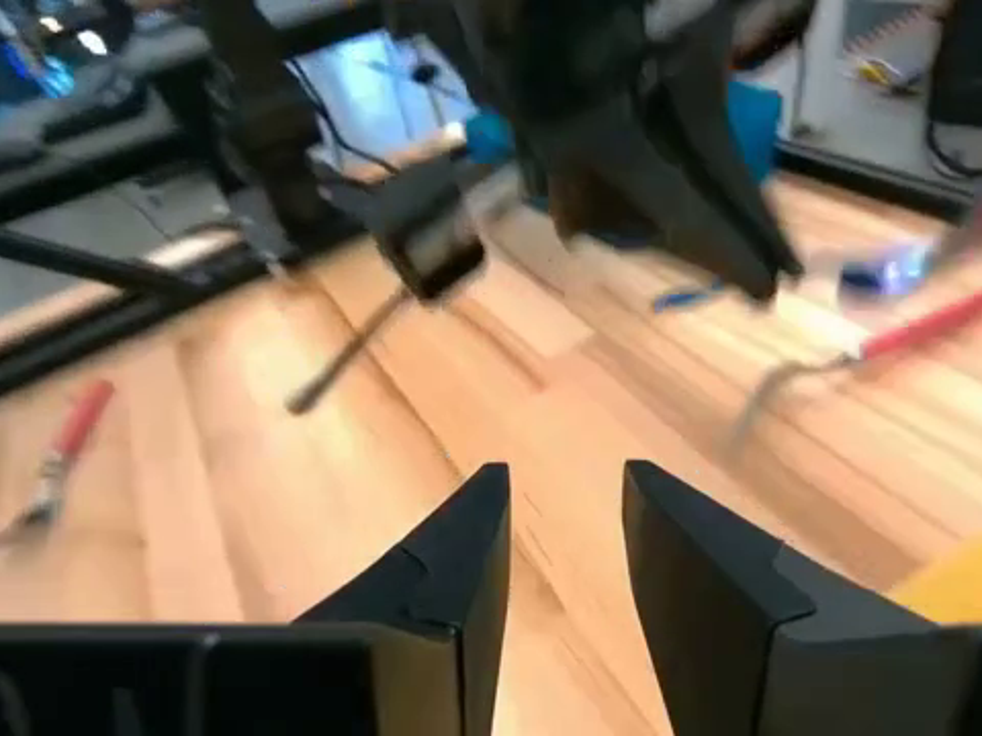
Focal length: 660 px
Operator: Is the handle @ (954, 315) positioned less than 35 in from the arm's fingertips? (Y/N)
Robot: Y
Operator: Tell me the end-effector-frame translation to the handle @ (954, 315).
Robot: right: 9.8 in / down: 1.9 in / forward: 10.9 in
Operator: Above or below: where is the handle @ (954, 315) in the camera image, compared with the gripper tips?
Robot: above
